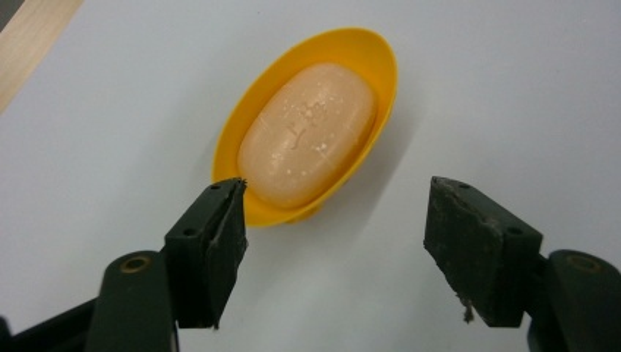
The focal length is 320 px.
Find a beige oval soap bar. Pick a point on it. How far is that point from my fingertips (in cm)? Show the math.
Where the fingertips would meet: at (339, 194), depth ≈ 11.2 cm
Beige oval soap bar: at (305, 140), depth ≈ 18.1 cm
Ahead = object depth − fingertip depth = 18.1 − 11.2 = 6.9 cm
Right of the fingertips ≈ -1.3 cm
Down from the fingertips ≈ -2.7 cm
Distance = √(ahead² + right² + down²) = √(6.9² + (-1.3)² + (-2.7)²) = 7.5 cm
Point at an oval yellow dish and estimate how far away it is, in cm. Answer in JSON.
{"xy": [355, 47], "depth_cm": 19.4}
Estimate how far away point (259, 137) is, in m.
0.190
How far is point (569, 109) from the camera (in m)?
0.208
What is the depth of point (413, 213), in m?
0.204
